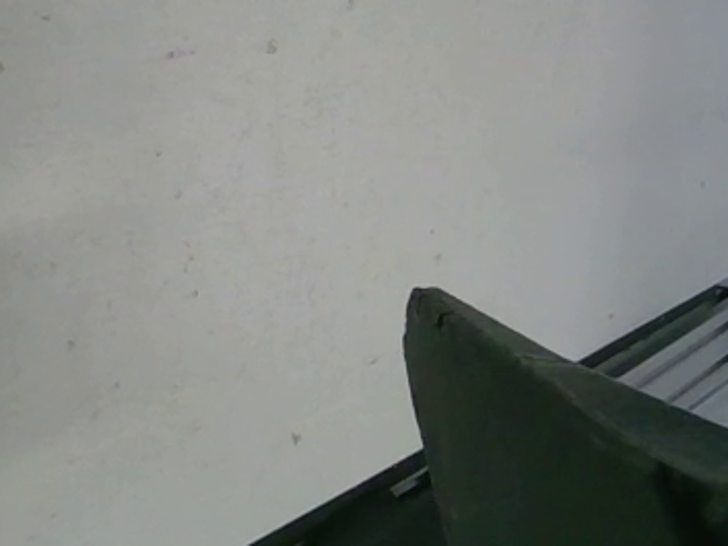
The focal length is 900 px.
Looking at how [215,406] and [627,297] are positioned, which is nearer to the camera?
[215,406]

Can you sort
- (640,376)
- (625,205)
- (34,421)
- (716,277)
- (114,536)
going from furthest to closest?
(716,277) → (640,376) → (625,205) → (114,536) → (34,421)

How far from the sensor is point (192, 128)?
0.29 meters

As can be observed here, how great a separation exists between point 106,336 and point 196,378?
46 mm

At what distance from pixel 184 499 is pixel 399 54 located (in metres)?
0.19

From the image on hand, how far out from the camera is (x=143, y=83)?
0.27m

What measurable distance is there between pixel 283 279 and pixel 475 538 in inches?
8.73

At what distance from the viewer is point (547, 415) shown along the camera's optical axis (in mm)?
100

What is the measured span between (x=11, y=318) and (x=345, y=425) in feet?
0.58

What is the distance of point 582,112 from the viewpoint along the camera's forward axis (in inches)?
19.32

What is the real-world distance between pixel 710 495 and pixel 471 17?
343 mm

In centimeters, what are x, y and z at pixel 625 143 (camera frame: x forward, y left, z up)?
(53.6, -14.2, 7.4)

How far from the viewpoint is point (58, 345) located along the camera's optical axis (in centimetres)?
26.4

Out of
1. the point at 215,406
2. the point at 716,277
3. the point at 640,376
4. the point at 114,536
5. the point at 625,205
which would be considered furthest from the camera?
the point at 716,277

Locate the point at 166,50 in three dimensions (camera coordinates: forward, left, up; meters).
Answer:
(0.270, 0.062, 0.070)

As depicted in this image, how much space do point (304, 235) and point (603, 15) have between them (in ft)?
0.77

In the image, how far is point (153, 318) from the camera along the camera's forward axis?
29.2cm

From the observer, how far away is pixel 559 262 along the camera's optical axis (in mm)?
507

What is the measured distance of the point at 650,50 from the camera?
1.762ft

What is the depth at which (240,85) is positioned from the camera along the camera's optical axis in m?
0.30

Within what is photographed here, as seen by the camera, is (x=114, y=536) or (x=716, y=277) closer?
(x=114, y=536)

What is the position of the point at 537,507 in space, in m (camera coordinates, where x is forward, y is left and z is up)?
(0.104, -0.018, -0.025)

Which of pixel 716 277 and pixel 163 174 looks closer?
pixel 163 174
